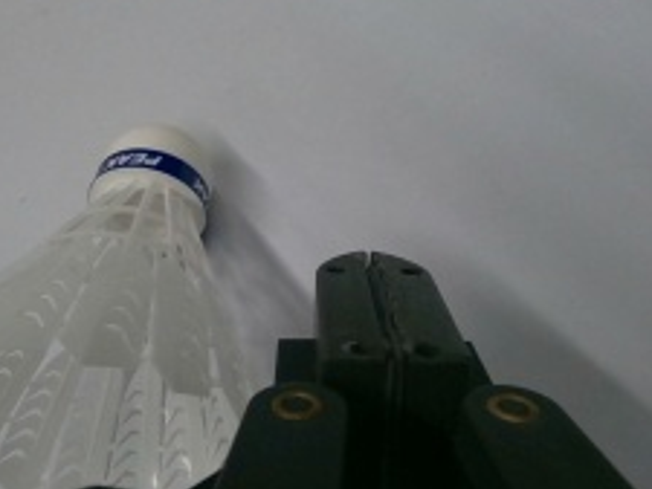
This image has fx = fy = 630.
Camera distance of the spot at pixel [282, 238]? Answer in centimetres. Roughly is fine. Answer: I'd estimate 14 centimetres.
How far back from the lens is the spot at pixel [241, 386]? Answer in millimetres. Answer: About 114 millimetres from the camera.
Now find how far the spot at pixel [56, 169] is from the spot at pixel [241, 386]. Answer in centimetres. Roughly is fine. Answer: Approximately 10 centimetres.
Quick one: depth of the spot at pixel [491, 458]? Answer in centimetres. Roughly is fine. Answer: 6 centimetres.
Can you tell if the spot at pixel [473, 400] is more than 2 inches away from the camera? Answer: yep
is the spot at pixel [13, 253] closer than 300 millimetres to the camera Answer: yep
